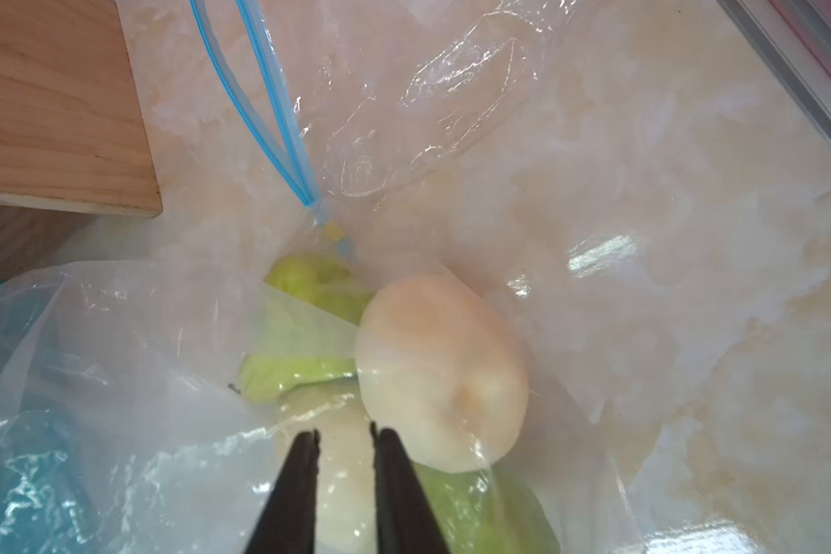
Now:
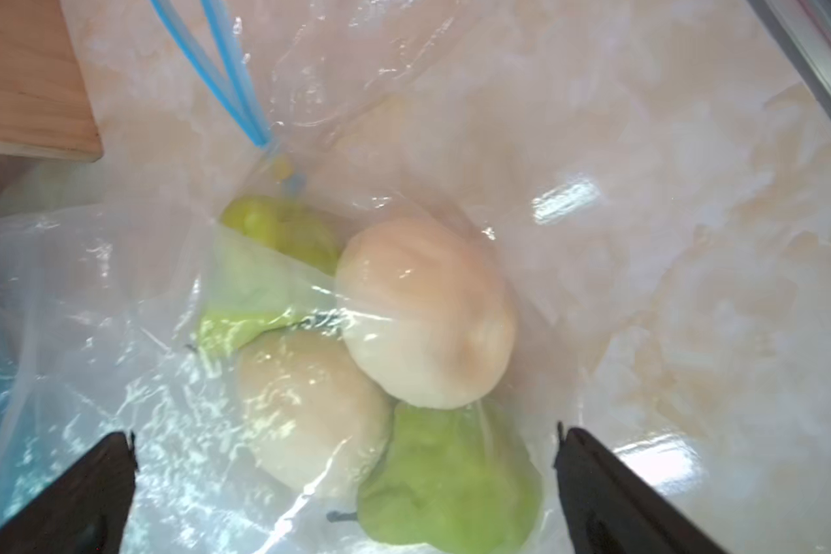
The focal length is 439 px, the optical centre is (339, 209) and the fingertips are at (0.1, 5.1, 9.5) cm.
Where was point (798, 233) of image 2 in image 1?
out of view
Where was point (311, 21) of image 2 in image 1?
[363, 100]
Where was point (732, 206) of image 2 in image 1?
[786, 300]
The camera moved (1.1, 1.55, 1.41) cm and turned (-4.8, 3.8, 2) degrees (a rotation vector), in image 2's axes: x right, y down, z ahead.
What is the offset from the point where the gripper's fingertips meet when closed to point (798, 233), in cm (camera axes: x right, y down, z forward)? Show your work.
Same point in image 1: out of view, so can't triangulate
Depth ≈ 18.9 cm
Right of the camera = (x - centre x) × depth / focal length = (798 - 339) × 18.9 / 439 = 19.8 cm
Down from the camera = (y - centre y) × depth / focal length = (233 - 209) × 18.9 / 439 = 1.0 cm
From the fingertips = (right, down, depth) - fingertips = (19.8, 1.0, 18.9) - (0.1, 5.1, 9.5) = (19.7, -4.1, 9.4) cm
Would closing now pinch that exact spot? no
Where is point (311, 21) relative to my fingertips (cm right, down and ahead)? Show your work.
Same point in image 1: (363, 100)
Lens distortion: small, but non-square pixels can throw off triangulation
Depth ≈ 27.3 cm
Right of the camera ≈ -1.7 cm
Down from the camera ≈ -10.8 cm
From the fingertips = (right, down, depth) - fingertips = (-1.7, -10.8, 27.3) - (0.1, 5.1, 9.5) = (-1.8, -15.9, 17.8) cm
Would closing now pinch that exact spot? no
